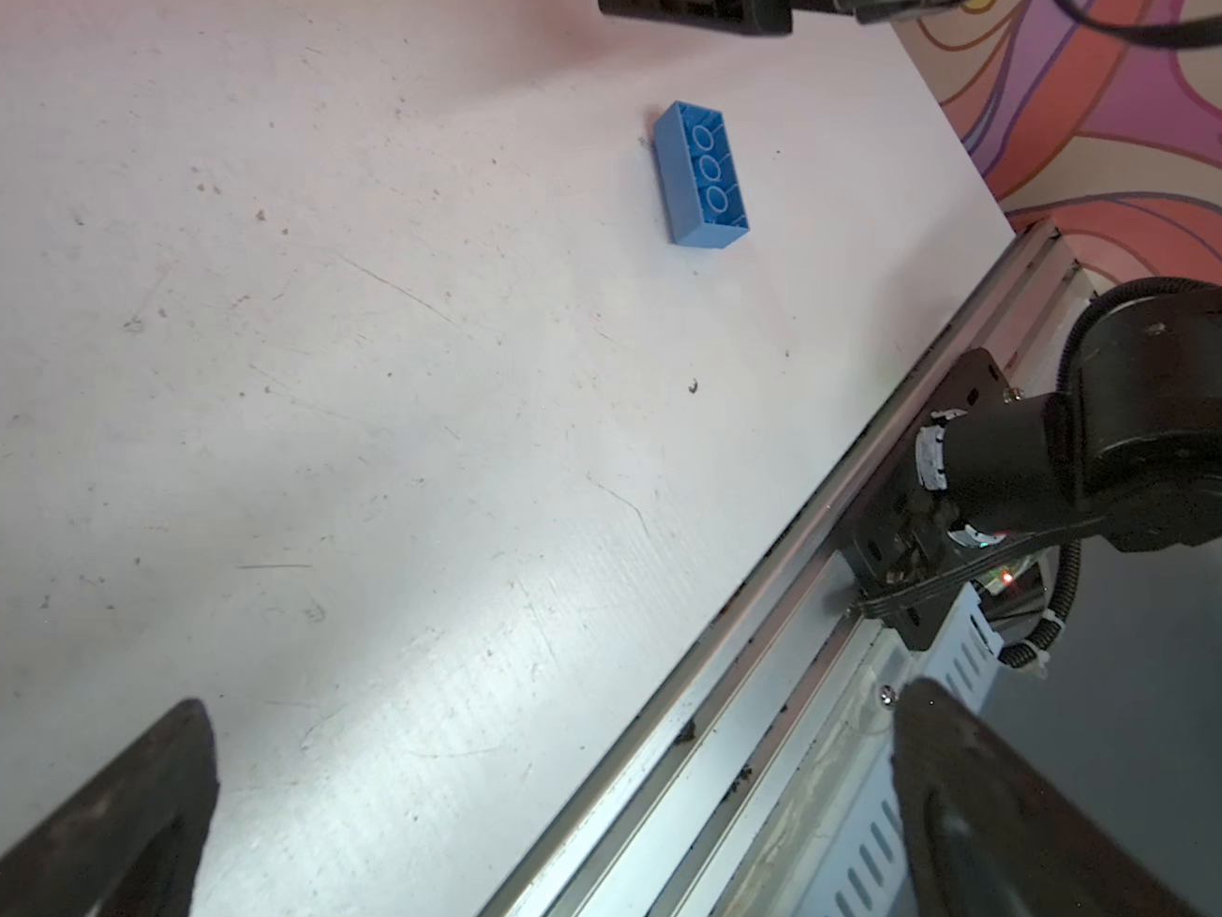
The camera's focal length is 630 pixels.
How long does the blue brick measure from end to end? Answer in a sentence.
The length of the blue brick is about 2.7 in.
